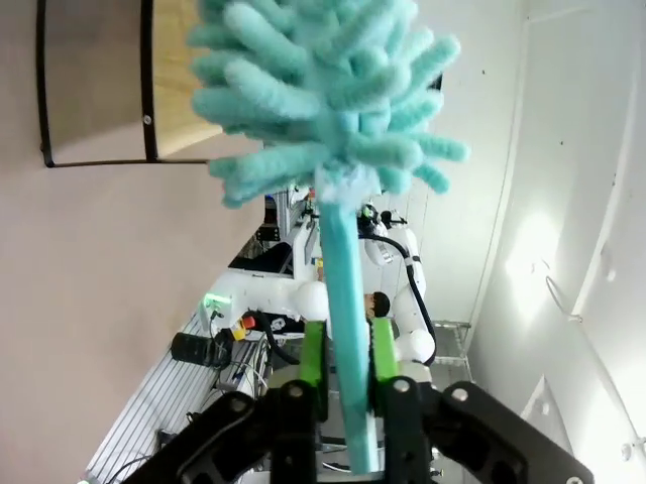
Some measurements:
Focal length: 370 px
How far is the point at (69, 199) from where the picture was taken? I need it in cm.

36.0 cm

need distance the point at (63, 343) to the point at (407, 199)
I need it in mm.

3638 mm

